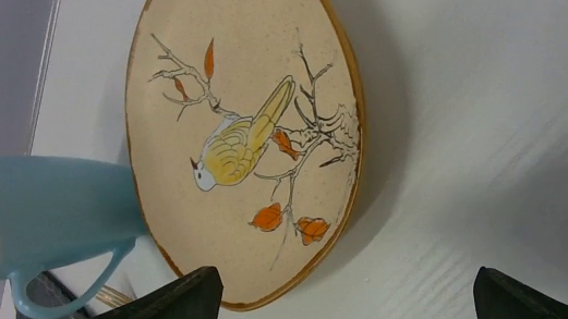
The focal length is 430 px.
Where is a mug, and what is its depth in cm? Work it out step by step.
Location: (69, 209)
Edges: (73, 158), (73, 311)
Span in the image = 311 - 158 = 153 px
Real span ≈ 10.6 cm
Depth = focal length × real span / span in the image = 430 × 10.6 / 153 = 29.8 cm
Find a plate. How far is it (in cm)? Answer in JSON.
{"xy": [245, 98], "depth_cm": 23.2}
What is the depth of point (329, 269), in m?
0.226
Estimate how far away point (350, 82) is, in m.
0.178
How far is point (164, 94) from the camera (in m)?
0.277
